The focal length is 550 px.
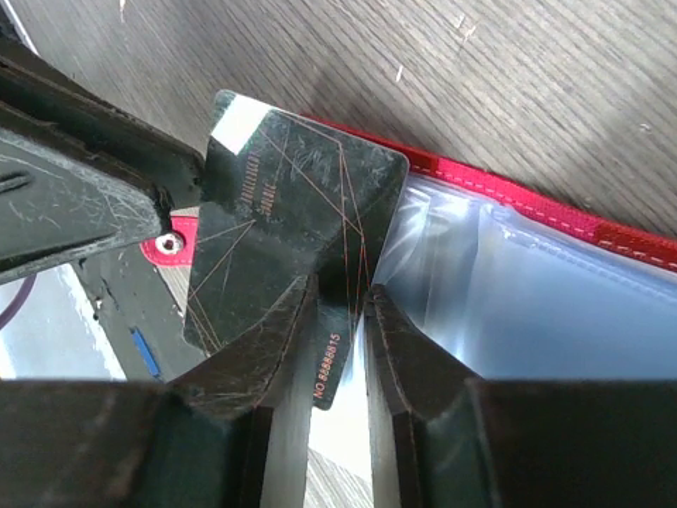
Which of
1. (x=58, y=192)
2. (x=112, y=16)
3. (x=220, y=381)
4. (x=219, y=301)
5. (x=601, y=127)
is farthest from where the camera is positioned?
(x=112, y=16)

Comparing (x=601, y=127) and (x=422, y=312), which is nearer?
(x=601, y=127)

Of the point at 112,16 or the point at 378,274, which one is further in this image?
the point at 112,16

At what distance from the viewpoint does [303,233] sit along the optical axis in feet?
0.481

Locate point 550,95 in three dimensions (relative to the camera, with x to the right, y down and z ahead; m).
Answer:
(0.043, -0.032, 0.110)

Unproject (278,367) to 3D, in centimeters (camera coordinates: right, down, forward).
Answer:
(-0.9, 1.8, 8.7)

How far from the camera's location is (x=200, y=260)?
0.161m

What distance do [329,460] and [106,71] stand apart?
21.2 cm

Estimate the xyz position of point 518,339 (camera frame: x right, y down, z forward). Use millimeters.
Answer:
(40, 19, 122)

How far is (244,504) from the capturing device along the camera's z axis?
0.209 ft

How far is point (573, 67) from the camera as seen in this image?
0.105 meters

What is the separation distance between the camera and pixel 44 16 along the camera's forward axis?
320 millimetres

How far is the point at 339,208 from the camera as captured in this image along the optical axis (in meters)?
0.141

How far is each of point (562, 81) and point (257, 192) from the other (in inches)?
3.13

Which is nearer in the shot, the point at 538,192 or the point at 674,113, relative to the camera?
the point at 674,113

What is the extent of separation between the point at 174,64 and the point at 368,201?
12.8 cm

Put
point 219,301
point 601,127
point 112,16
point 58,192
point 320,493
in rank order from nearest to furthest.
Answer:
point 601,127 < point 58,192 < point 219,301 < point 320,493 < point 112,16

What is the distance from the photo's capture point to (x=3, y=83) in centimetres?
15.4

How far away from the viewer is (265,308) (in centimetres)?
15.8

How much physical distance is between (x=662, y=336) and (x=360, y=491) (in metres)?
0.129

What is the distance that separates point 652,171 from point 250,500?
8.8 cm

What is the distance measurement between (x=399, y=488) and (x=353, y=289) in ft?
0.296

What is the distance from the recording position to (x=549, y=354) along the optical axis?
11.7 cm
